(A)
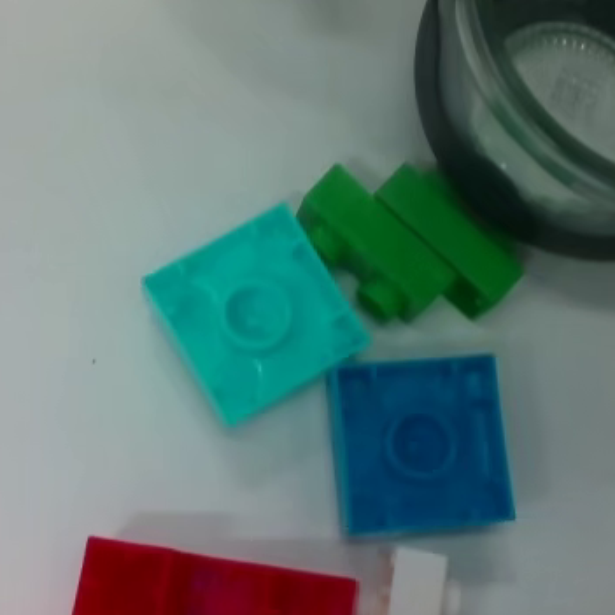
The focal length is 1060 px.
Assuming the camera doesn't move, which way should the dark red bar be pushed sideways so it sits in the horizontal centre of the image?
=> Right
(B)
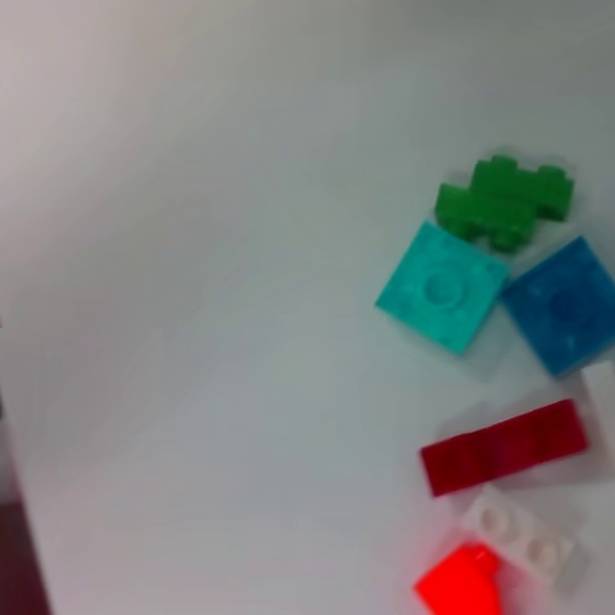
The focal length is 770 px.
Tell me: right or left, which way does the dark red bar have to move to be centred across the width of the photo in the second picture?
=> Left
